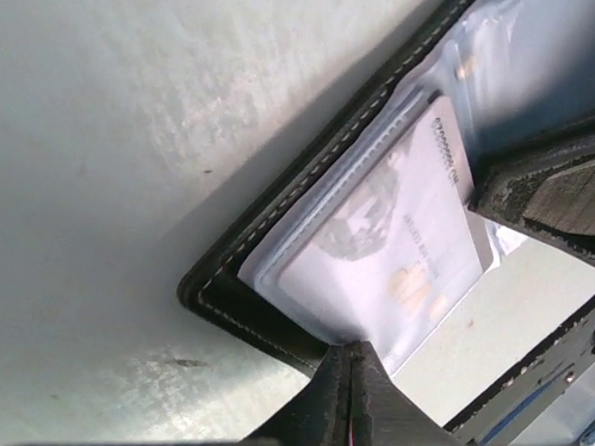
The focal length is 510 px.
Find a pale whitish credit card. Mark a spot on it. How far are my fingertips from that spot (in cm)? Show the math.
Where the fingertips would meet: pixel (351, 349), depth: about 14.9 cm
Pale whitish credit card: pixel (390, 262), depth: about 13.1 cm
Forward = object depth - fingertip depth = 13.1 - 14.9 = -1.8 cm
Right of the fingertips: about 1.0 cm
Down from the fingertips: about -2.4 cm
Straight-line distance = sqrt(forward^2 + right^2 + down^2) = sqrt((-1.8)^2 + 1.0^2 + (-2.4)^2) = 3.2 cm
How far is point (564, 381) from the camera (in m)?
0.399
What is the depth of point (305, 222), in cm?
10.4
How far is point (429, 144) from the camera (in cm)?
11.6
